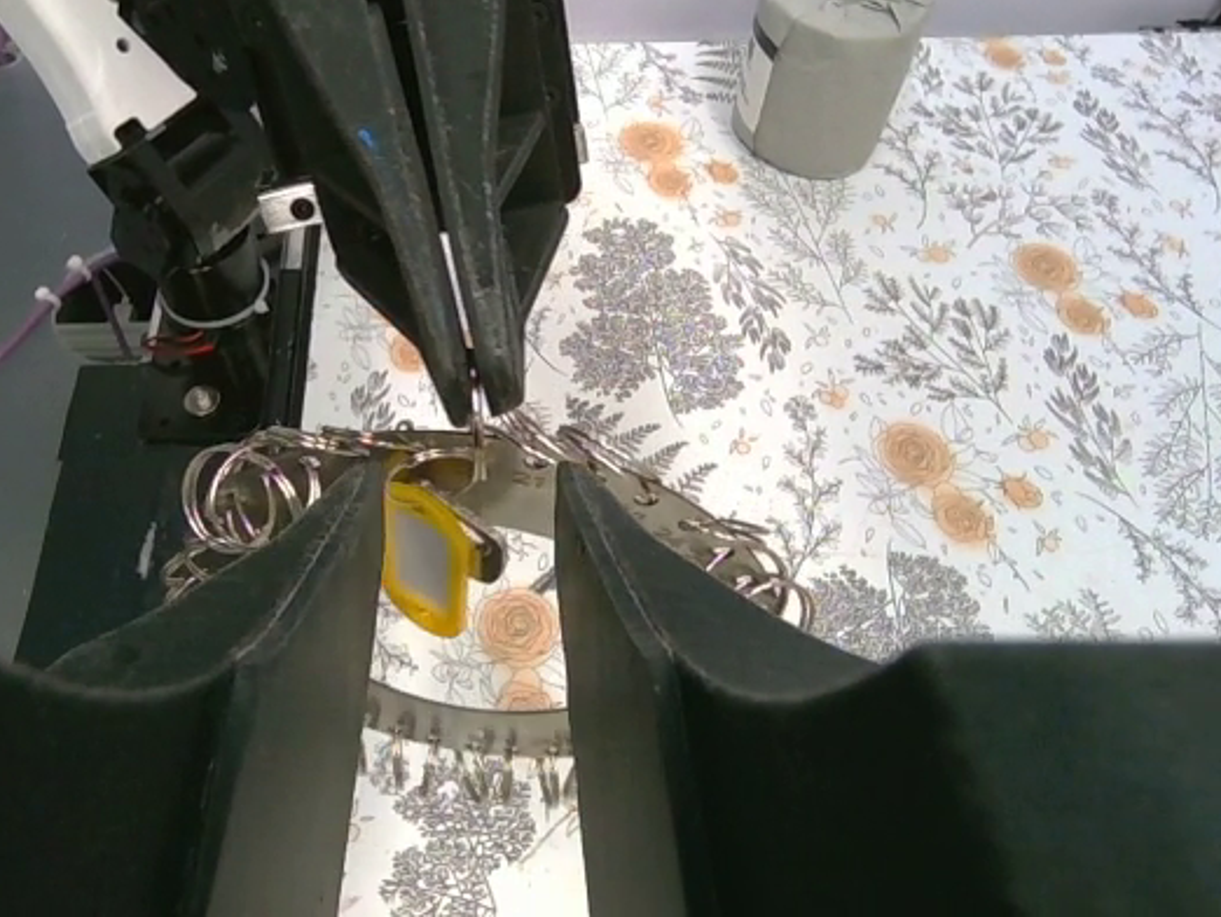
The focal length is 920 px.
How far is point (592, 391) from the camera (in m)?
0.522
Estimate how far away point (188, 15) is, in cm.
29.8
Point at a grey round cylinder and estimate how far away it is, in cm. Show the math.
Pixel: (840, 15)
Edge pixels: (753, 32), (902, 82)
Size in pixels = √((902 − 753)² + (82 − 32)²) = 157 px
Real size ≈ 9.7 cm
Depth = focal length × real size / size in pixels = 920 × 9.7 / 157 = 56.8 cm
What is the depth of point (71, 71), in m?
0.411
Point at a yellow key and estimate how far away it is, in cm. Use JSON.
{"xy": [431, 553], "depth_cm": 16.7}
